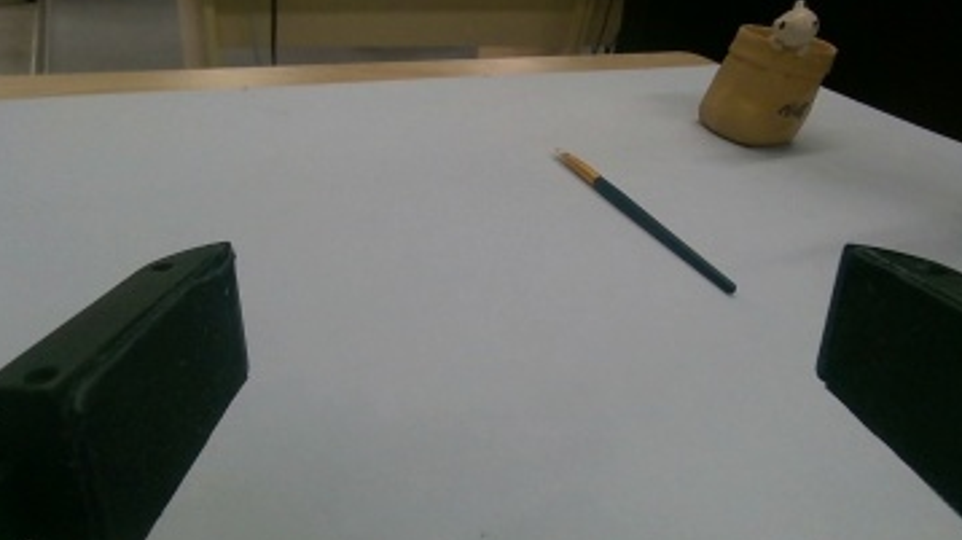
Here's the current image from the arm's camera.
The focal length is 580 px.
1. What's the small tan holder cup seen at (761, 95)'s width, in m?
Looks like 0.073m.
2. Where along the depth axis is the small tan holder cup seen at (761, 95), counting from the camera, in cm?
Approximately 43.2cm.
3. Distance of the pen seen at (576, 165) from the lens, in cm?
Depth: 36.6cm.
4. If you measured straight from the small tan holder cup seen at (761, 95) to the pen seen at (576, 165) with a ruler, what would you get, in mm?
That's roughly 176mm.
